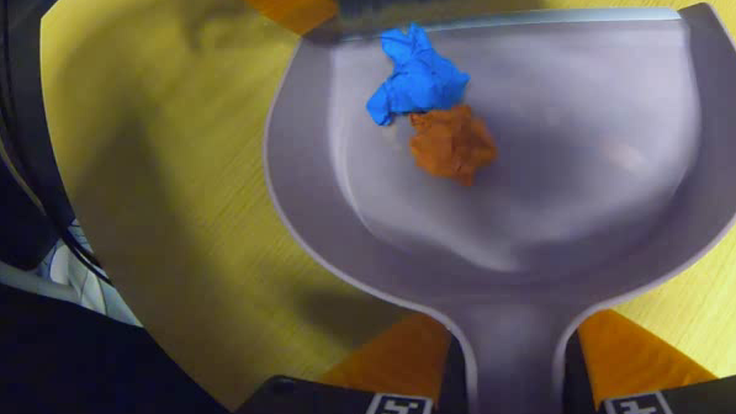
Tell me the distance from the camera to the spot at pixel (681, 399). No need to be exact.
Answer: Looks like 57 mm.
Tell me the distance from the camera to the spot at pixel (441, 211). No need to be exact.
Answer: Looks like 165 mm.
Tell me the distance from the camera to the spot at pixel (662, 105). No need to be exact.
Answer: Looks like 127 mm.
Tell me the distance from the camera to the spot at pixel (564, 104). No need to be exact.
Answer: Looks like 147 mm.
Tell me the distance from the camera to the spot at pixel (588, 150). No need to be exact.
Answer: Looks like 143 mm.
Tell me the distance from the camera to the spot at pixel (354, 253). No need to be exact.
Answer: Looks like 151 mm.
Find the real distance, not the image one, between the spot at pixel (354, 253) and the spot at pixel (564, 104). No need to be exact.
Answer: Around 112 mm, point to point.
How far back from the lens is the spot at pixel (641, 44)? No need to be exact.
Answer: About 128 mm from the camera.
